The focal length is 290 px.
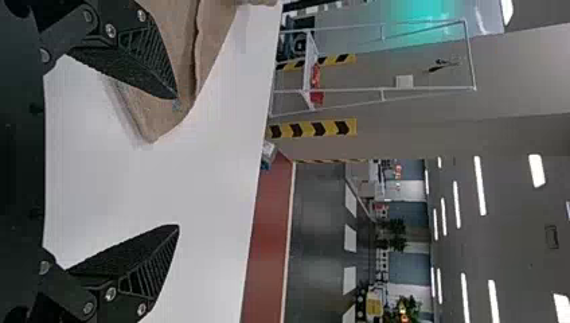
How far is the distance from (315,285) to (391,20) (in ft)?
11.003

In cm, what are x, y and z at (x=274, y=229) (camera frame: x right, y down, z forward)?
(-13.6, 64.9, 274.2)

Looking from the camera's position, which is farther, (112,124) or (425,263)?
(425,263)

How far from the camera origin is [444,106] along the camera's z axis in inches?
81.01

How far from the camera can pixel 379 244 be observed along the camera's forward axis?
13.973 m

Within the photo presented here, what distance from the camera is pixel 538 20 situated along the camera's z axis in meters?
3.616

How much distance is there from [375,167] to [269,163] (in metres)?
7.134

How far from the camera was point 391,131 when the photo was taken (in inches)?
87.29

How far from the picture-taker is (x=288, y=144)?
8.814ft

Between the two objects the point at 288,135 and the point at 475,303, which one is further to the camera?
the point at 475,303

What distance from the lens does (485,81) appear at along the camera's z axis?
2012mm

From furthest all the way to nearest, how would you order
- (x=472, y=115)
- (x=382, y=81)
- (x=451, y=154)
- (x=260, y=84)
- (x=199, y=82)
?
(x=451, y=154) → (x=382, y=81) → (x=472, y=115) → (x=260, y=84) → (x=199, y=82)

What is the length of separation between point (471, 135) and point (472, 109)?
0.278m

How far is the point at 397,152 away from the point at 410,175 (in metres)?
12.203

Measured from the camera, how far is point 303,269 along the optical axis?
3.550 metres

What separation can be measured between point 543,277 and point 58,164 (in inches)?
183.47

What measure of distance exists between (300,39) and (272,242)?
1.895 meters

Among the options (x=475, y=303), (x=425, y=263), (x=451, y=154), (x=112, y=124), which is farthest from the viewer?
(x=425, y=263)

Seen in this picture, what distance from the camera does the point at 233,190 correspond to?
0.501 meters

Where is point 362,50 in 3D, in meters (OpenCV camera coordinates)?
(0.613, -0.922, 2.446)

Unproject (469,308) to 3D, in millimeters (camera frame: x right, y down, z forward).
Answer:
(4150, 3416, 6648)

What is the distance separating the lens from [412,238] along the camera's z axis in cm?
1360.0
